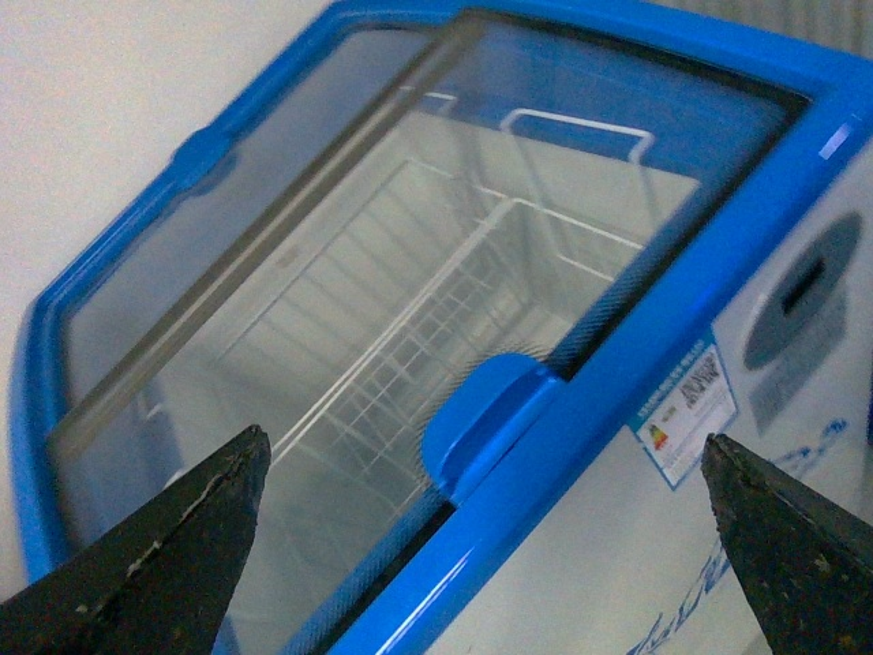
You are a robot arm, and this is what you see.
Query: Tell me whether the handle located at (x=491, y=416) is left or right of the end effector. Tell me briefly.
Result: The handle located at (x=491, y=416) lies to the gripper's right.
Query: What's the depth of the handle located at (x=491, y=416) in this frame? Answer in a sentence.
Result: In camera coordinates, the handle located at (x=491, y=416) has a depth of 224 millimetres.
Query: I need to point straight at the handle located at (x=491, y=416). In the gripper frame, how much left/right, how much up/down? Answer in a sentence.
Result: The gripper should go 14 millimetres to the right and 72 millimetres down.
